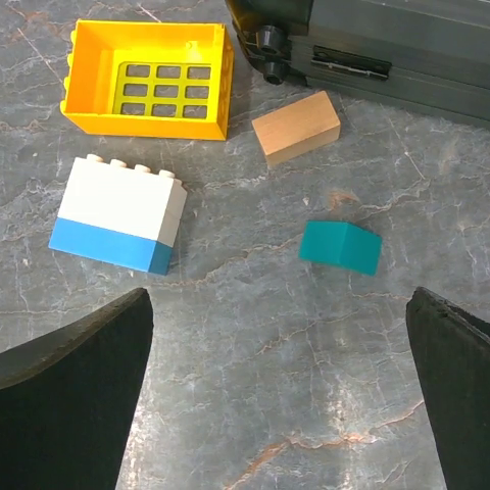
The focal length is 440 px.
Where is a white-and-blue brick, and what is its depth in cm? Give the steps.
Position in the image: (119, 216)
Opposite edges: (62, 198), (179, 227)
Apparent size = √((179 − 62)² + (227 − 198)²) = 121 px
Real size ≈ 7.1 cm
Depth = focal length × real size / apparent size = 440 × 7.1 / 121 = 25.8 cm
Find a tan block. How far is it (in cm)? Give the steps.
Position in the image: (296, 126)
Opposite edges: (260, 144), (336, 112)
Apparent size = √((336 − 260)² + (144 − 112)²) = 82 px
Real size ≈ 5.0 cm
Depth = focal length × real size / apparent size = 440 × 5.0 / 82 = 26.8 cm
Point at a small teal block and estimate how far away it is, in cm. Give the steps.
Position in the image: (341, 247)
Opposite edges: (302, 235), (379, 253)
Apparent size = √((379 − 302)² + (253 − 235)²) = 79 px
Real size ≈ 5.0 cm
Depth = focal length × real size / apparent size = 440 × 5.0 / 79 = 27.8 cm
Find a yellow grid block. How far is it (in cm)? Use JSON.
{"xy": [147, 79], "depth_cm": 30.2}
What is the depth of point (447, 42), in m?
0.20
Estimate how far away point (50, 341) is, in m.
0.10
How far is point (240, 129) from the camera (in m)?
0.30
